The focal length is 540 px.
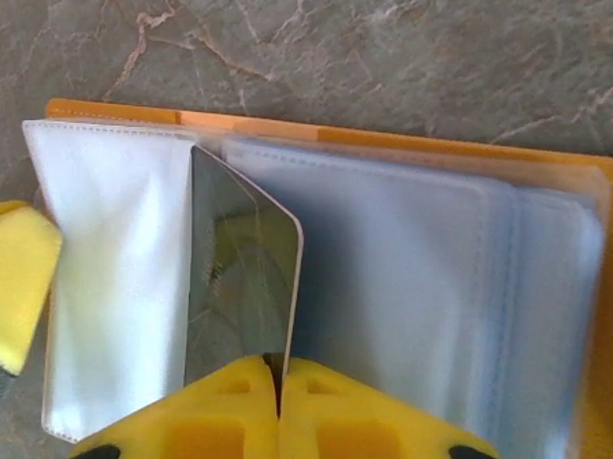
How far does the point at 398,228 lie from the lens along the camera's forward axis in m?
0.087

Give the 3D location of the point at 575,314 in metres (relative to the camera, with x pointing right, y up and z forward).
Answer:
(0.036, -0.011, 0.075)

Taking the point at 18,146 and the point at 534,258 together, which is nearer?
the point at 534,258

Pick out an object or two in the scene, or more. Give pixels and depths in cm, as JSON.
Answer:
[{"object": "grey credit card", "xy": [237, 273], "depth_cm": 10.5}]

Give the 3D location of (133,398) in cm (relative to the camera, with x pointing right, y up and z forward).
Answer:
(-4.6, -4.5, 14.3)

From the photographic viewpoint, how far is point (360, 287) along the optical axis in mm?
93

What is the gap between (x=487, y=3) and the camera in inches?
3.10

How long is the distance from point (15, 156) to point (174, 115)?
8.7cm

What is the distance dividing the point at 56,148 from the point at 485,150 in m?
0.107

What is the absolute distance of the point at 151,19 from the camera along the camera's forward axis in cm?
12.5

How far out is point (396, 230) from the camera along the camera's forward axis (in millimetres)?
87

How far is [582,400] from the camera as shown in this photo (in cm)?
7.9

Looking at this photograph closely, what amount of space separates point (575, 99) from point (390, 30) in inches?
1.23

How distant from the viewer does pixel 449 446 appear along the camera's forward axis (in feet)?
0.218

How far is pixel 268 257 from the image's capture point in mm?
95

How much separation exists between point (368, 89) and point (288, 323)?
0.140 ft

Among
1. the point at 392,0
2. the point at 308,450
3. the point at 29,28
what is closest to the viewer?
the point at 308,450
